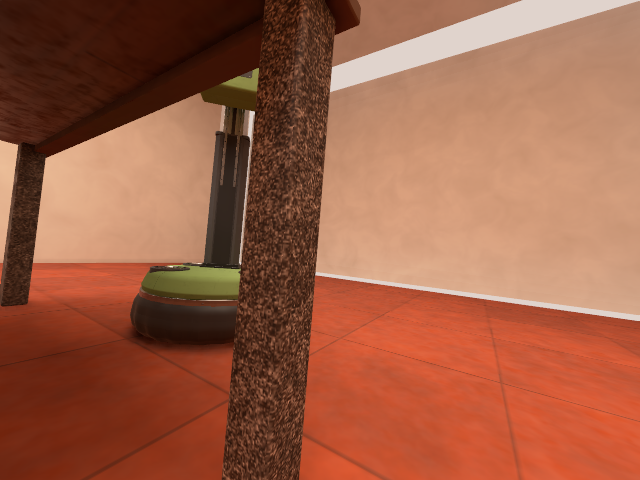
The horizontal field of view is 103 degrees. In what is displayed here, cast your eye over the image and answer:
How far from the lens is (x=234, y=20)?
439 mm

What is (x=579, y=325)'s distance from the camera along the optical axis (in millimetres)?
1687

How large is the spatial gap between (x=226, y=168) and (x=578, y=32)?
3.939 meters

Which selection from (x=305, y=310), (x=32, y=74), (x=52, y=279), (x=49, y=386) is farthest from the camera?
(x=52, y=279)

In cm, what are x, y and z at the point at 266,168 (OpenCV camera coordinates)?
(-7.1, -9.5, 34.0)

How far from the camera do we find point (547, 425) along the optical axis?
0.587m

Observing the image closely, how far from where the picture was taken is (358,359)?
2.851 feet

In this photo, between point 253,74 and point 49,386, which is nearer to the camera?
point 49,386

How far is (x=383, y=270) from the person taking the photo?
3578 mm

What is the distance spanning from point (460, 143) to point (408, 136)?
671mm

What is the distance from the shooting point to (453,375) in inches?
31.70

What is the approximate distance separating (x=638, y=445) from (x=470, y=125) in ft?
11.155

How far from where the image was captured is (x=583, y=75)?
8.662 feet

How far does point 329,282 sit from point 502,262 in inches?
77.05

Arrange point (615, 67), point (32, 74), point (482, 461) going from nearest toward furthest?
1. point (482, 461)
2. point (32, 74)
3. point (615, 67)

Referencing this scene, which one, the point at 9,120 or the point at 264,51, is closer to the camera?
the point at 264,51

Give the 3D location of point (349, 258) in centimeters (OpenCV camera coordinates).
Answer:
(44.5, 27.9, 386.3)

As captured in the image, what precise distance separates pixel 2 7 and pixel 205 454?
0.853 meters

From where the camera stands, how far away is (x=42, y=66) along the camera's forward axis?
60.5 centimetres

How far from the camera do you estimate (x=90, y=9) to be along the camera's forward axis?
440mm

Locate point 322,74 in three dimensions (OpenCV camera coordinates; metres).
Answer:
(0.004, -0.237, 0.366)

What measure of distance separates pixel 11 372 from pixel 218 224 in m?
0.744
